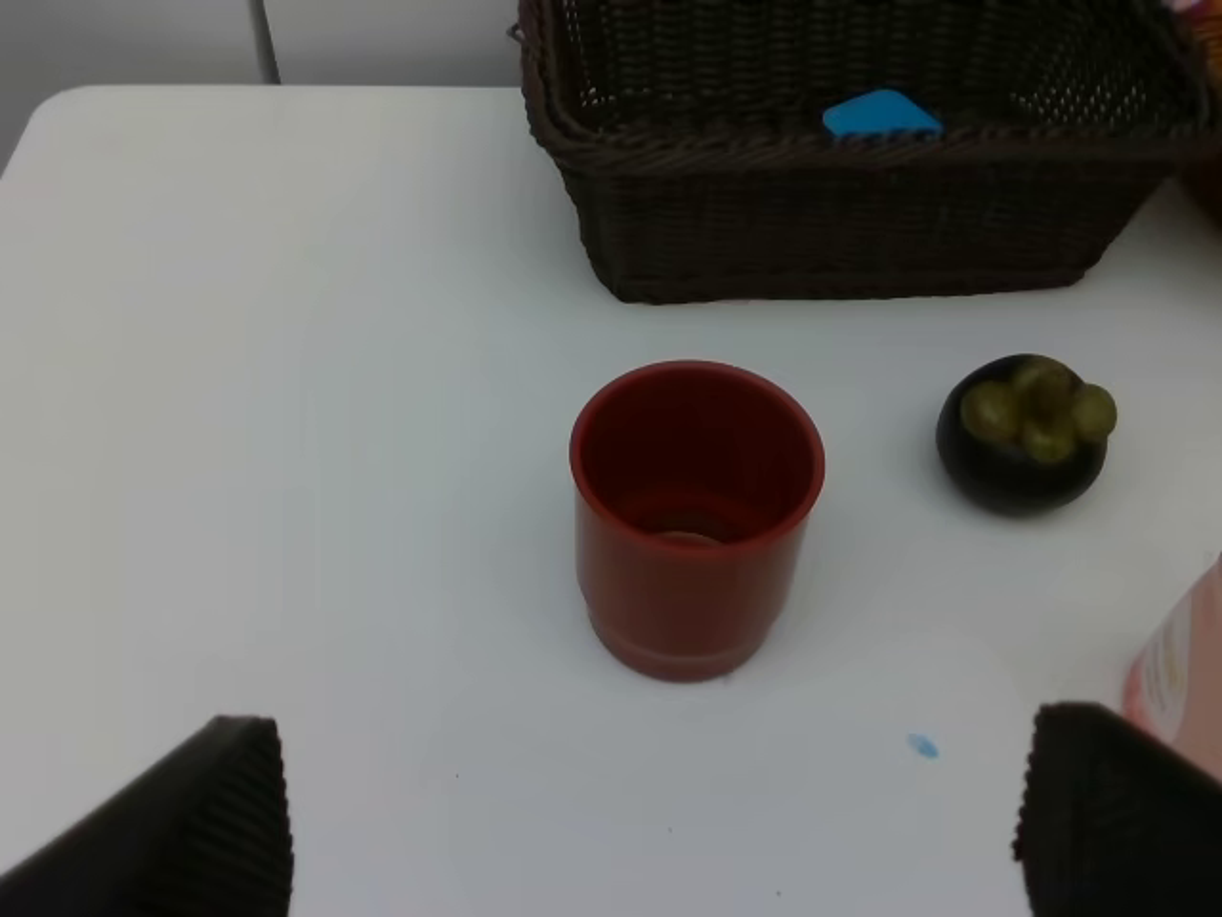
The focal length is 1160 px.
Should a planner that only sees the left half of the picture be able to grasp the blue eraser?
No.
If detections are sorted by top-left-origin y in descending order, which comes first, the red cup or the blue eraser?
The red cup.
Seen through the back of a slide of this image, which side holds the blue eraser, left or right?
Left.
